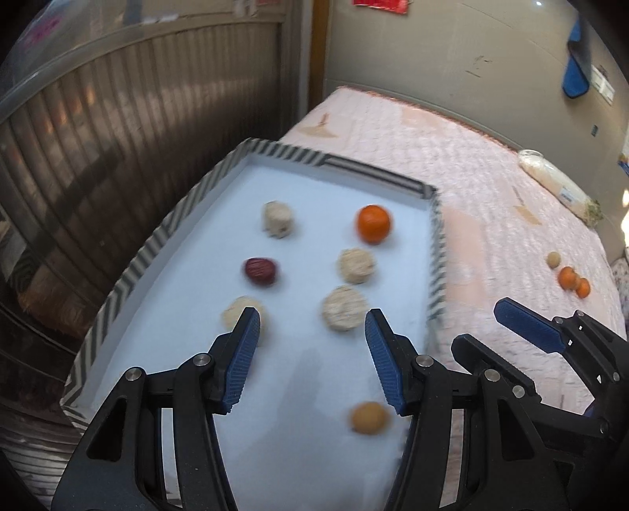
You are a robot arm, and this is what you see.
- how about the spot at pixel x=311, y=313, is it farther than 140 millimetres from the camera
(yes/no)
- Yes.
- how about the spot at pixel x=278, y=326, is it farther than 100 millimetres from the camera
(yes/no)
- Yes.
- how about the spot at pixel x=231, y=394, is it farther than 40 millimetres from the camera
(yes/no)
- Yes.
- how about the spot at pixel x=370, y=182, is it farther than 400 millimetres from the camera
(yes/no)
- No.
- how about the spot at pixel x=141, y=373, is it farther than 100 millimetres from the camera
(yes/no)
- No.
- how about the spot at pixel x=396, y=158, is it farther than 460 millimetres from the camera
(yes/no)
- No.
